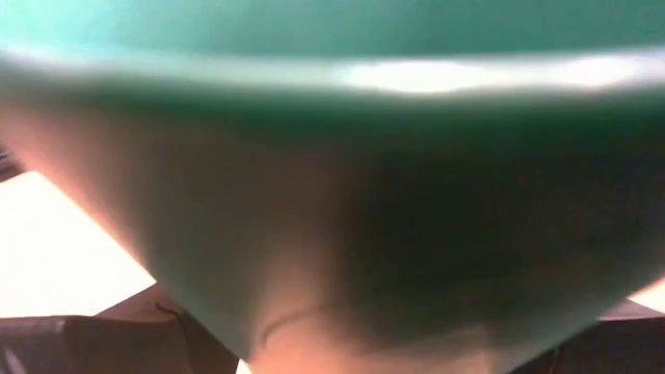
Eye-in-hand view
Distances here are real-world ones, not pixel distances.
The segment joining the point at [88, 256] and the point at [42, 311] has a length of 5.2 centimeters.
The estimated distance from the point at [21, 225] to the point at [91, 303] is 13.3 centimeters.
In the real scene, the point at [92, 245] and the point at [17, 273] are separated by 5.7 centimeters, point to point.
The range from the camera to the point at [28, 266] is 29.0 centimeters.
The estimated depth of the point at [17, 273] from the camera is 28.5 centimeters.
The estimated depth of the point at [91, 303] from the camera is 26.6 centimeters.
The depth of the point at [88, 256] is 29.8 centimeters.
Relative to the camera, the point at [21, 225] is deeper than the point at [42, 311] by 5.9 centimeters.
